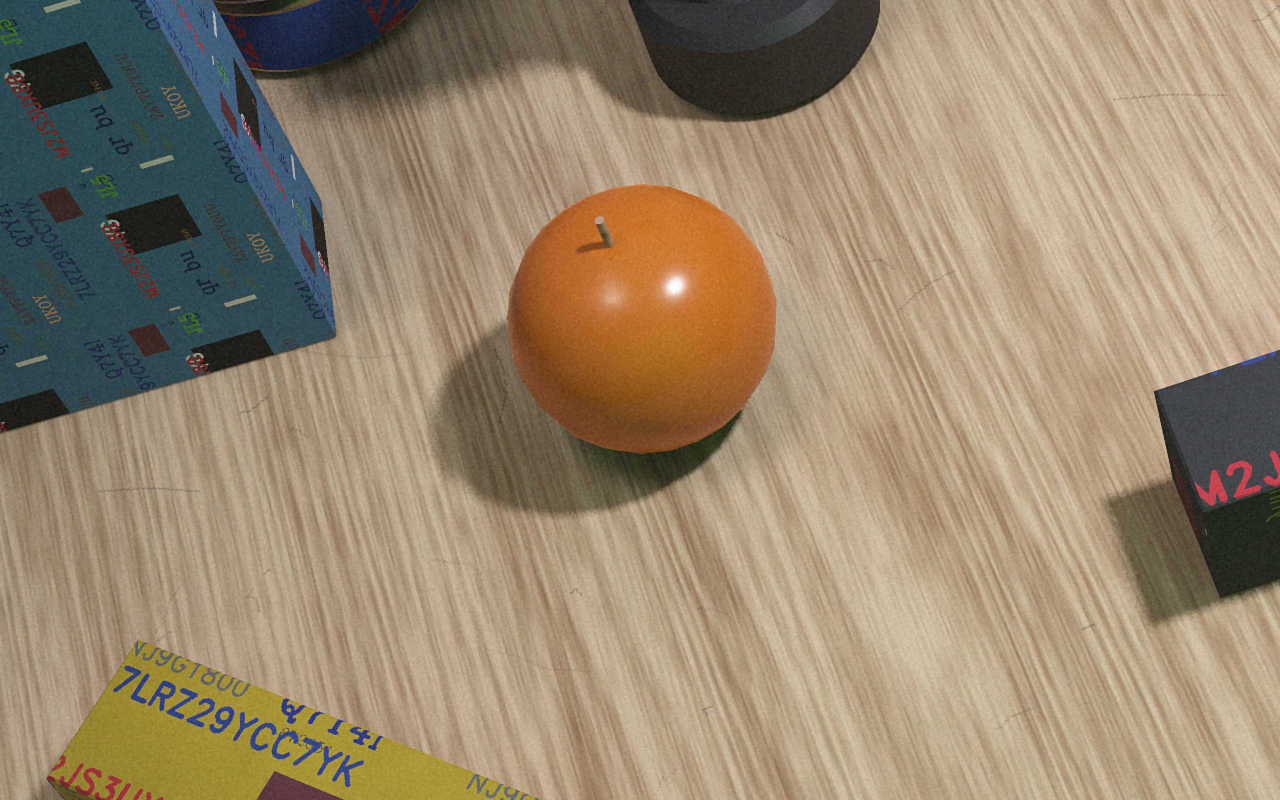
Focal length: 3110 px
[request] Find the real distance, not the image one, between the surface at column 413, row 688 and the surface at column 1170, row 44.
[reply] approx 280 mm
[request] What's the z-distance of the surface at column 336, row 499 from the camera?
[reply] About 862 mm from the camera.
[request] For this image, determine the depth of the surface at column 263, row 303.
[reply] Somewhere near 878 mm.
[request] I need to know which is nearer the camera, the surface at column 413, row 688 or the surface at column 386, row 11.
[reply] The surface at column 413, row 688 sits closer.
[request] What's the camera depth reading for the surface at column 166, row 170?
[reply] Roughly 829 mm from the viewpoint.
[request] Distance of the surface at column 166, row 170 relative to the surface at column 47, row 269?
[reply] The distance is about 50 mm.
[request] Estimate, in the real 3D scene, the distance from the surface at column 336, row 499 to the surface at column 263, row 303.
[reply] Approximately 61 mm.
